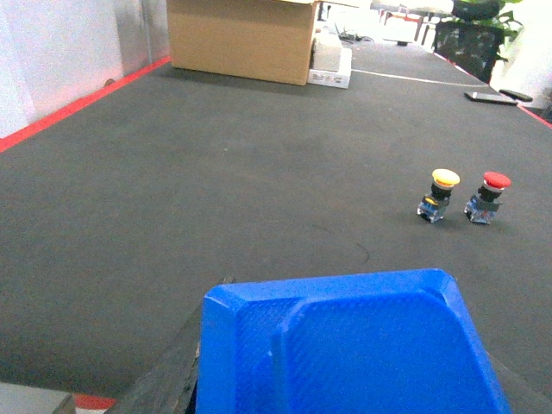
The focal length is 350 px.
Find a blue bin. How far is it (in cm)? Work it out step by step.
Location: (378, 342)
Endpoints: (201, 341), (480, 341)
Span in the image = 480 − 201 = 279 px
True span ≈ 5.1 cm
Distance = focal length × true span ÷ span in the image = 350 × 5.1 ÷ 279 = 6.4 cm
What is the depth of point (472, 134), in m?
0.938
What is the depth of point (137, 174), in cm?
59.5
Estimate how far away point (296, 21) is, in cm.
104.9
